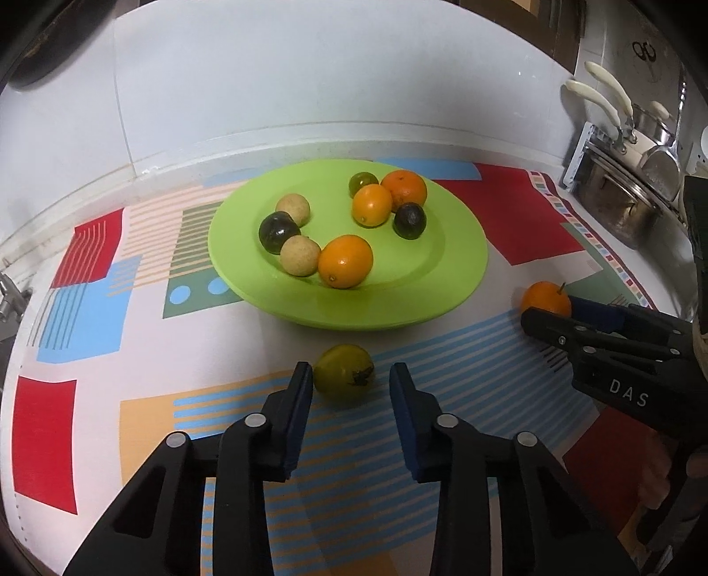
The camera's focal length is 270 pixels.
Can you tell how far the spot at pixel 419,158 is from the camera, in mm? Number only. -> 303
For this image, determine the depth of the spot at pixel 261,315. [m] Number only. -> 0.16
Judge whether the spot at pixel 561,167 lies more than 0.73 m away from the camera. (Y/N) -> N
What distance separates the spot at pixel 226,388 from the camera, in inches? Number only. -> 5
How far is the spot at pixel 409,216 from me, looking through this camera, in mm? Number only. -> 195
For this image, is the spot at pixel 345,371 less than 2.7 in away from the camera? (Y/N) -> N
